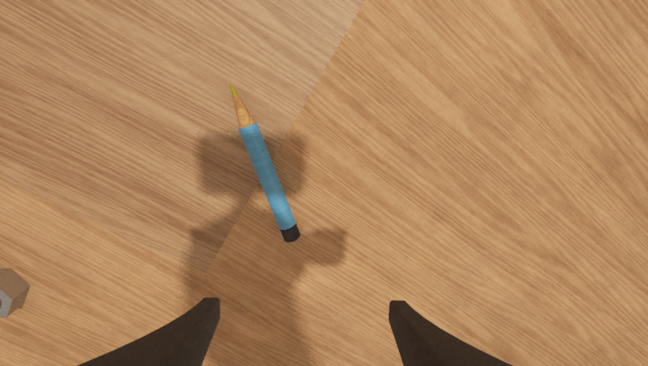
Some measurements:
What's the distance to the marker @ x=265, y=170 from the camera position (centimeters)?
21.7
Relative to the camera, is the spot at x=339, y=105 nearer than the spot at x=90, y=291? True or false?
true
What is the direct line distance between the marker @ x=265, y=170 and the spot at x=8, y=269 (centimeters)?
21.4
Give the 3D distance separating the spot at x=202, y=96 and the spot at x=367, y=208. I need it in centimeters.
13.8
